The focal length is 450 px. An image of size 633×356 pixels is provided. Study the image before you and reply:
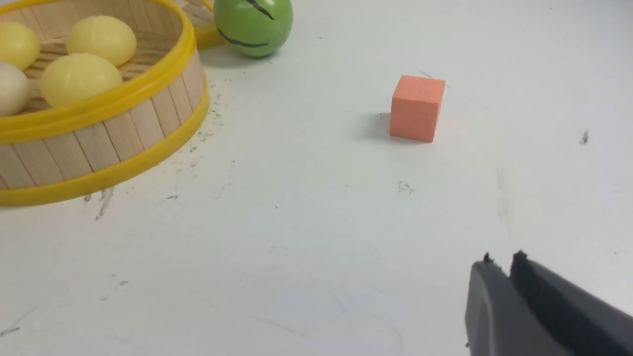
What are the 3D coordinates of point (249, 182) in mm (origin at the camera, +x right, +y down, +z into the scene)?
(-54, -2, 319)

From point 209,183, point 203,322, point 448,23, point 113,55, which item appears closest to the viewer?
point 203,322

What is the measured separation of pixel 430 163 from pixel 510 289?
25.3 cm

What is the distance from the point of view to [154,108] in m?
0.312

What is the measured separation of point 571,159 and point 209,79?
1.024 feet

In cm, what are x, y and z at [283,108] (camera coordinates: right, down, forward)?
(-3.6, -6.7, 38.3)

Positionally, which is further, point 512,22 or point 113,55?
point 512,22

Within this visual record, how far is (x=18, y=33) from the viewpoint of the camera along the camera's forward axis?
1.212 ft

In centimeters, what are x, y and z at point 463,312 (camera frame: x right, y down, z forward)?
(7.6, 7.0, 24.8)

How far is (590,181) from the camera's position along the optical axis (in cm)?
32.0

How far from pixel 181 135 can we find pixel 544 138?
28.2cm

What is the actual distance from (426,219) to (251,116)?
6.75 inches

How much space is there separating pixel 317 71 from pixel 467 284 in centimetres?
24.7

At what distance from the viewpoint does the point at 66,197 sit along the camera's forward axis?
0.312 metres

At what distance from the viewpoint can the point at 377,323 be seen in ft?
0.804

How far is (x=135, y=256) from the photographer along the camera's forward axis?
276 millimetres

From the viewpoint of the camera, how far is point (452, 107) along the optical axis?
1.251 feet

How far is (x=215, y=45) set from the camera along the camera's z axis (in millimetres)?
454

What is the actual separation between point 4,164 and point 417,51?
357mm

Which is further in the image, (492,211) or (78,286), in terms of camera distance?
(492,211)

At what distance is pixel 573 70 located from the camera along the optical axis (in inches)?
16.52

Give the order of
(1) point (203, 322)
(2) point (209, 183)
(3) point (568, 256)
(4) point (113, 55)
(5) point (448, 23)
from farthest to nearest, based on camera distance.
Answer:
(5) point (448, 23), (4) point (113, 55), (2) point (209, 183), (3) point (568, 256), (1) point (203, 322)

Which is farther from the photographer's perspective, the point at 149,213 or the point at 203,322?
the point at 149,213
